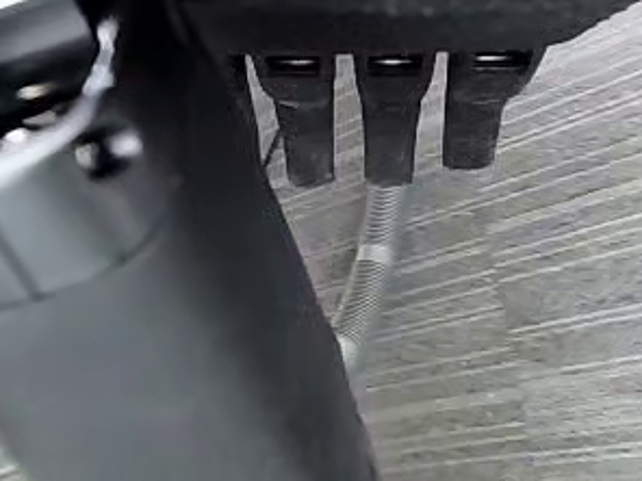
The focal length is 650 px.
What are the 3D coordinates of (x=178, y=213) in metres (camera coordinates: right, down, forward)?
(-0.012, -0.002, 0.053)

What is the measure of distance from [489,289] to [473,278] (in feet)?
0.070

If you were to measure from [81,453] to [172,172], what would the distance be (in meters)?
0.027

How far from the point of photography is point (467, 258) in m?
0.712

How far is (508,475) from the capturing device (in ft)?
2.121

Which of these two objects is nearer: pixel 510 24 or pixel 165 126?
pixel 165 126

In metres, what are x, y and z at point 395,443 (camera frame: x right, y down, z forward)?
(0.082, 0.223, 0.722)

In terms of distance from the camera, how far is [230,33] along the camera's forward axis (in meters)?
0.081

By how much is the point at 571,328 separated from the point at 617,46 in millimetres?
293

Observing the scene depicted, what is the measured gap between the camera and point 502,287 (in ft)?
2.241

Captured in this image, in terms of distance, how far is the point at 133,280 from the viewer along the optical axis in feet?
0.171

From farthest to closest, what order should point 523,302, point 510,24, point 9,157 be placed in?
point 523,302 > point 510,24 > point 9,157

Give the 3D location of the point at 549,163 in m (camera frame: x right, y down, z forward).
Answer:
(0.240, -0.081, 0.678)

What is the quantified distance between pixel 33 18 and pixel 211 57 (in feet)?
0.059

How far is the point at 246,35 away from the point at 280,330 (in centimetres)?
3.9

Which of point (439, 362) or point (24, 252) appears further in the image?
point (439, 362)

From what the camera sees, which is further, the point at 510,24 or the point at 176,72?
the point at 510,24

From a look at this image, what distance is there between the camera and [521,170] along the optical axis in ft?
2.281

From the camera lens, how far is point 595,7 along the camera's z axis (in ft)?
0.229

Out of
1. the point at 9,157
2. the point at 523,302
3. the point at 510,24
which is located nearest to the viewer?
the point at 9,157

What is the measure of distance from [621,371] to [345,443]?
1.975 feet

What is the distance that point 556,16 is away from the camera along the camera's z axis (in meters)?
0.076

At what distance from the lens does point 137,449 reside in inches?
2.34
